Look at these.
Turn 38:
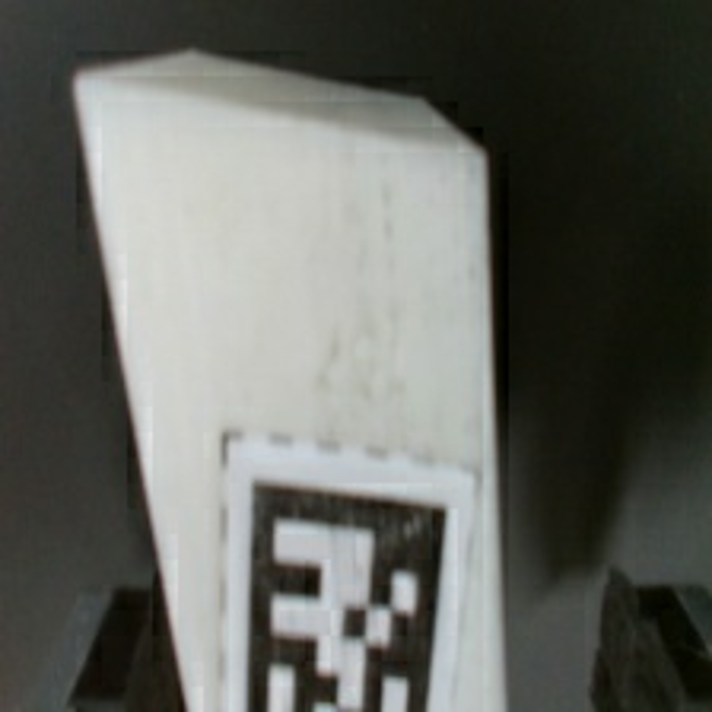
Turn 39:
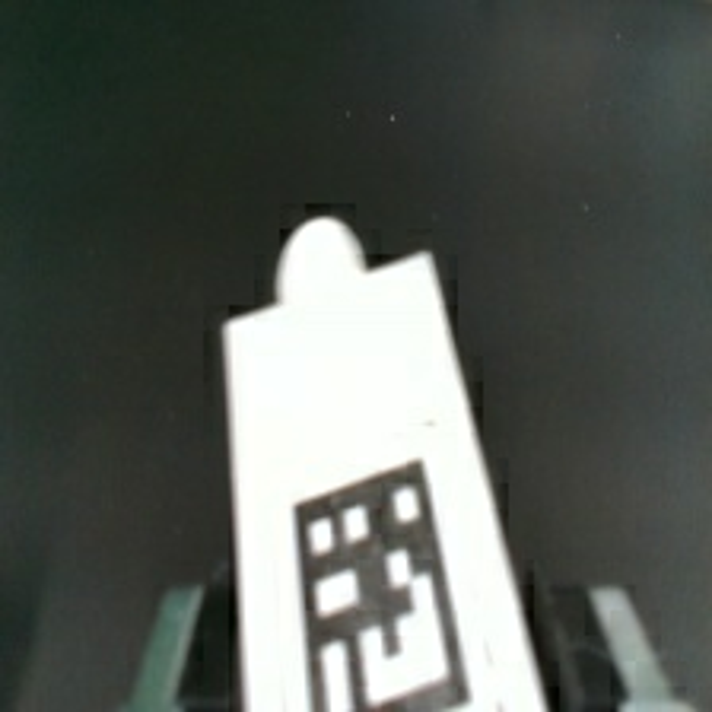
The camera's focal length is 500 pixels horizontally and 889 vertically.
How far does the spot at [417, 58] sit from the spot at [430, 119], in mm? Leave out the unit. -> 18
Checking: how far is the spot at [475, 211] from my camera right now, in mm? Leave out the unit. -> 137
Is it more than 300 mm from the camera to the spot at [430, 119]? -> No
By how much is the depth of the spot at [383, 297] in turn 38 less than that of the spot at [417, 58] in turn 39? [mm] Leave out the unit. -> 116
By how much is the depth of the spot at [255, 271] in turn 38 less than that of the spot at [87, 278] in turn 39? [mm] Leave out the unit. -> 90
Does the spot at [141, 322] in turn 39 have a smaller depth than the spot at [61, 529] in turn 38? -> No
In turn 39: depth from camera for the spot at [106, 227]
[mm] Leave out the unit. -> 143
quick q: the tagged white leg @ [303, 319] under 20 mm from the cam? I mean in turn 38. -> No
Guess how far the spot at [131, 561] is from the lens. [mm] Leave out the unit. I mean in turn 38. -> 91
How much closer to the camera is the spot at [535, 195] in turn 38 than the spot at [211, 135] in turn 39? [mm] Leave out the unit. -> 75
